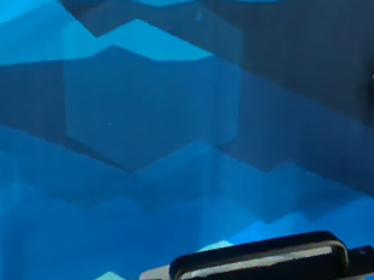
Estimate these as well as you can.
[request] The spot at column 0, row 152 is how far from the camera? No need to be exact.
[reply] 50 centimetres
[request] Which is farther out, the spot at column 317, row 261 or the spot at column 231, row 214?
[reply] The spot at column 231, row 214
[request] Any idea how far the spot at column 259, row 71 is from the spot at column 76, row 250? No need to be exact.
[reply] 26 centimetres
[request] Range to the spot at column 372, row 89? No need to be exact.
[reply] 56 centimetres
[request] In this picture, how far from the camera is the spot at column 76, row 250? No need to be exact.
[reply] 55 centimetres
